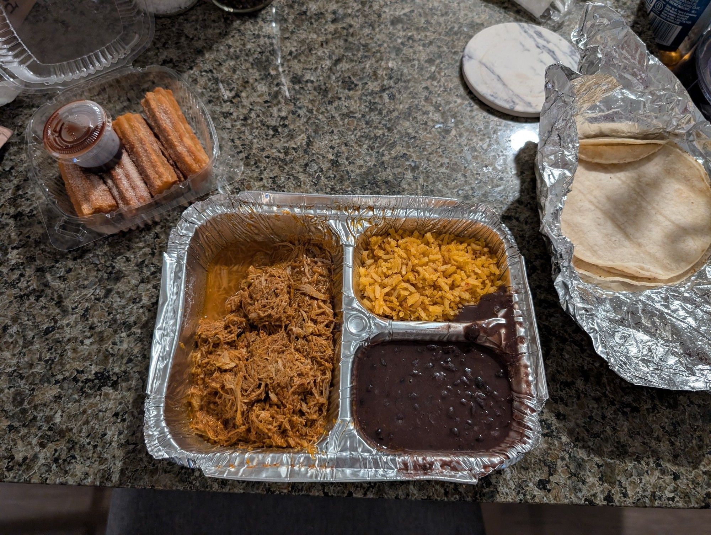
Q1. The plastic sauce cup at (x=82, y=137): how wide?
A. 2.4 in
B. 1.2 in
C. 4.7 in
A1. A.

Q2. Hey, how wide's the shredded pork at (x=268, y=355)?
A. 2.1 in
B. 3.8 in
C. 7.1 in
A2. B.

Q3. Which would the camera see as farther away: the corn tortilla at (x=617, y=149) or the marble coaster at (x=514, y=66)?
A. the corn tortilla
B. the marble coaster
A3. B.

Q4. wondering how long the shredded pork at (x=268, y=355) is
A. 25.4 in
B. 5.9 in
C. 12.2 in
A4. B.

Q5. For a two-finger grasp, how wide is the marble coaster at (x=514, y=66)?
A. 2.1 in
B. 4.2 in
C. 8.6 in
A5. B.

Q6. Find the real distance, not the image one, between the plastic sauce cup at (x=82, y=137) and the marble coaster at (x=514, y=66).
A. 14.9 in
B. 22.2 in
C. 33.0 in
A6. A.

